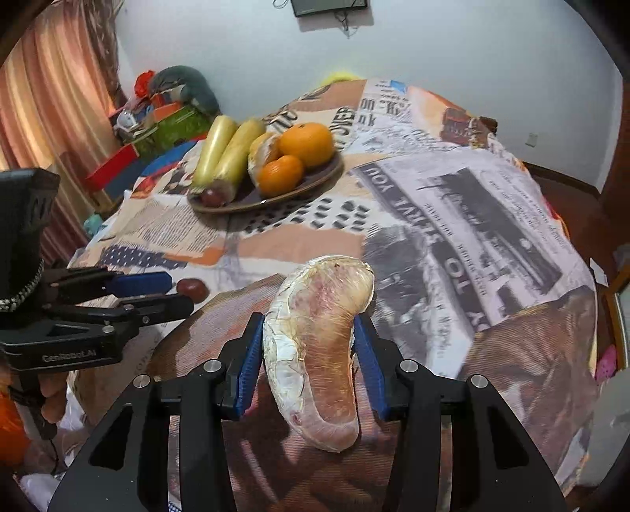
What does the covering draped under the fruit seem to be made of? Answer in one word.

Fabric

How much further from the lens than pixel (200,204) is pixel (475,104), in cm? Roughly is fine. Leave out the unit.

70

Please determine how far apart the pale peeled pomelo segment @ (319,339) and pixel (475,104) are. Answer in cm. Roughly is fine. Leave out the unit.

160

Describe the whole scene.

Black gripper jaws with blue pads are around a pale peeled citrus segment above a surface covered with a printed cloth. Behind it is a plate of fruit, with a pile of colorful items and a striped curtain to the left. Another black gripper with a hand near it comes in from the left side, and a plain pale wall is at the back.

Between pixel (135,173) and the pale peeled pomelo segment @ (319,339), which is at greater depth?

pixel (135,173)

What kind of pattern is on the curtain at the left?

The curtain has vertical stripes in orange, brown and pale tones.

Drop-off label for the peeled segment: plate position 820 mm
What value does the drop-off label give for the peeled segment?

The drop-off label gives 820 mm.

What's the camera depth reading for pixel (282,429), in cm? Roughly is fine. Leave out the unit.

10

